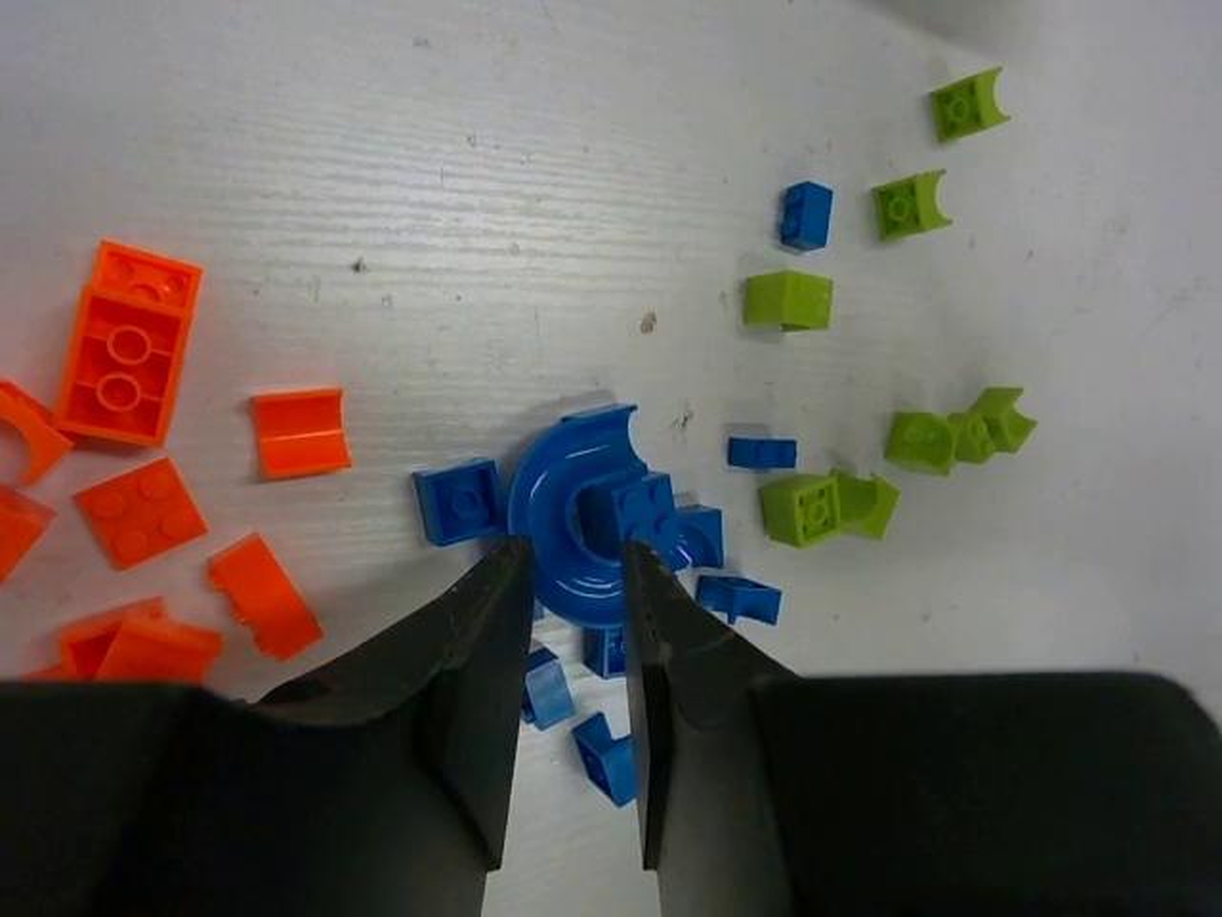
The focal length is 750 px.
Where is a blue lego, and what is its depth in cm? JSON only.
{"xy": [461, 497], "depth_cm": 16.1}
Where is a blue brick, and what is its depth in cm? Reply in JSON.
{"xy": [808, 201], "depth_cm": 20.0}
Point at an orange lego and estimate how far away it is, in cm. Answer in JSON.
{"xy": [142, 514], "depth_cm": 13.5}
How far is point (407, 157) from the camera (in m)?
0.155
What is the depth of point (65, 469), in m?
0.131
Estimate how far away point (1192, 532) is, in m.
0.341
